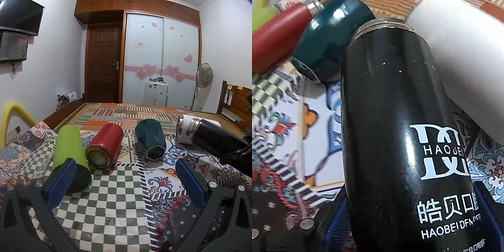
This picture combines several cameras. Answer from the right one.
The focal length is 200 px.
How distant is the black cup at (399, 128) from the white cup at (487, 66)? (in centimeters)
Straight line: 8cm.
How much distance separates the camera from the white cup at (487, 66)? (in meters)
Roughly 0.11m from the viewpoint.
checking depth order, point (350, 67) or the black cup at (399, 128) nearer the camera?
The closer one is the black cup at (399, 128).
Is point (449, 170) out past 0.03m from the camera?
yes
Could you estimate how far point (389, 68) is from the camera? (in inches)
The camera is 4in from point (389, 68).
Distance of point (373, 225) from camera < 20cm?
yes
